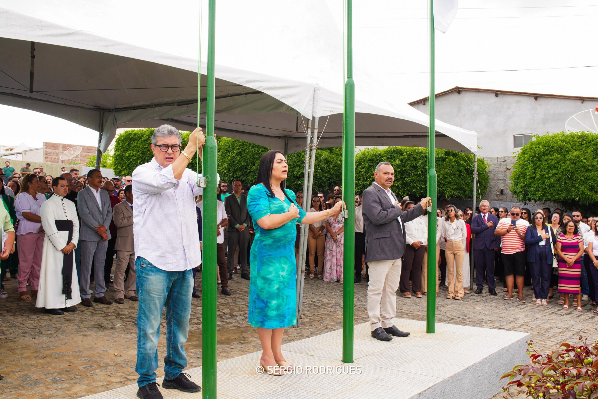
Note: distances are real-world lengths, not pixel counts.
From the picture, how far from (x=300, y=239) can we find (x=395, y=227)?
54.4 inches

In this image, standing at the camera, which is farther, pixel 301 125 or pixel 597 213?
pixel 597 213

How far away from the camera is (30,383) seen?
4.00 meters

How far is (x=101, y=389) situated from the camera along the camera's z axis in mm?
3949

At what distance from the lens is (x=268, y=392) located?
331 centimetres

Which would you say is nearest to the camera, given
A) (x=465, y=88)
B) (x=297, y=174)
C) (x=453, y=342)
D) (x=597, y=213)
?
(x=453, y=342)

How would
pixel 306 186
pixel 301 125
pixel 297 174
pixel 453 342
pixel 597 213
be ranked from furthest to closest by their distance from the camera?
pixel 297 174 → pixel 597 213 → pixel 301 125 → pixel 306 186 → pixel 453 342

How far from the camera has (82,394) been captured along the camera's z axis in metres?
3.80

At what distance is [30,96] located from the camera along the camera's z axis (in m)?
8.14

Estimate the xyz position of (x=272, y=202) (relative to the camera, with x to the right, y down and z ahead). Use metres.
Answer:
(-0.20, 0.03, 3.83)

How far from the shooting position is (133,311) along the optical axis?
6.78 metres

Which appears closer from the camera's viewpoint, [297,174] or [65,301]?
[65,301]

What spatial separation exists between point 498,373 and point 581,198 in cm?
937

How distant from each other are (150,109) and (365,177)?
33.6 feet

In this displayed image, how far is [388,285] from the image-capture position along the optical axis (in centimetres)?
527

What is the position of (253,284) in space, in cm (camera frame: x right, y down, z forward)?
(-35, 65, 382)

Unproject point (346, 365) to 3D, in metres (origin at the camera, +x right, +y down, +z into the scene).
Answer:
(0.38, 1.33, 3.99)

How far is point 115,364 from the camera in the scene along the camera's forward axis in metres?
4.59

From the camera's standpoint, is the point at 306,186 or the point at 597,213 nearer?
the point at 306,186

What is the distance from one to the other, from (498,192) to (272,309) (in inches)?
544

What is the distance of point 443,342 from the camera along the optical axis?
491 centimetres

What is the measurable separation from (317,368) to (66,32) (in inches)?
140

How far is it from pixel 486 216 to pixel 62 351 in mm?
8190
